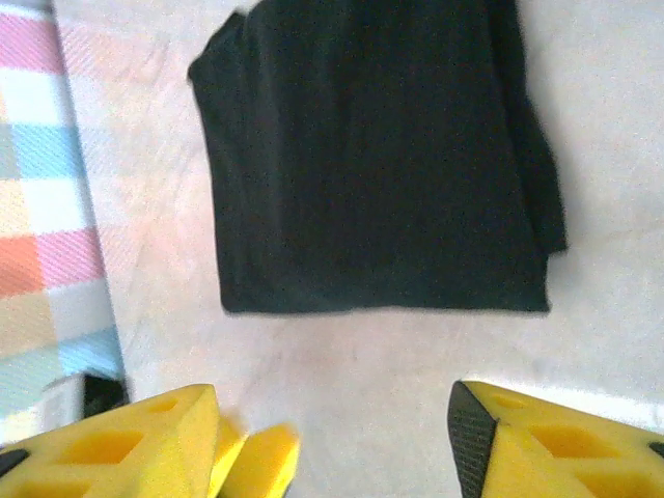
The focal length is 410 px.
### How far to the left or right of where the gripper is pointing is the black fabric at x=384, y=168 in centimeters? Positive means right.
2.9

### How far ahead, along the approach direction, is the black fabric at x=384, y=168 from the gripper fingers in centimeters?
15.0

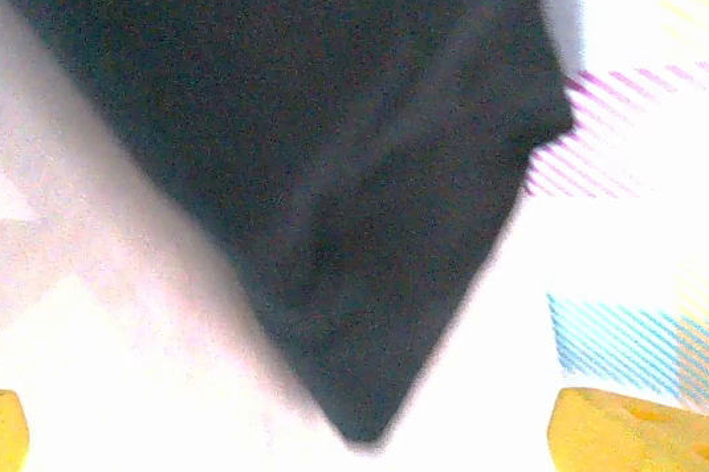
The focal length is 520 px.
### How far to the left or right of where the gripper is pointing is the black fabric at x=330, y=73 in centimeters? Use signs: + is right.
1.4

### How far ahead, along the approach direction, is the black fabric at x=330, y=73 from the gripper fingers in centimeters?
8.9

